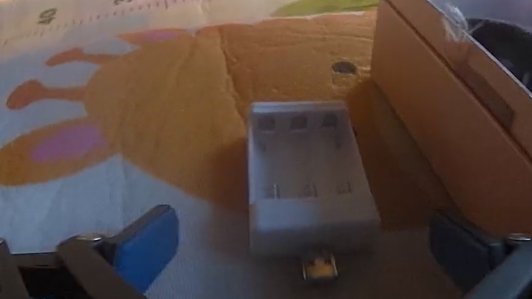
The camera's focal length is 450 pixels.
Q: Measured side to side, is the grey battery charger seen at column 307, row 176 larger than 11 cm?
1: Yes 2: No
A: 2
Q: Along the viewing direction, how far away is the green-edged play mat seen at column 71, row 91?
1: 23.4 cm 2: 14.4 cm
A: 1
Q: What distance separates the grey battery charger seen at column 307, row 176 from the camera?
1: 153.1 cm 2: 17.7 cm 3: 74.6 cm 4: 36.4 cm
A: 2
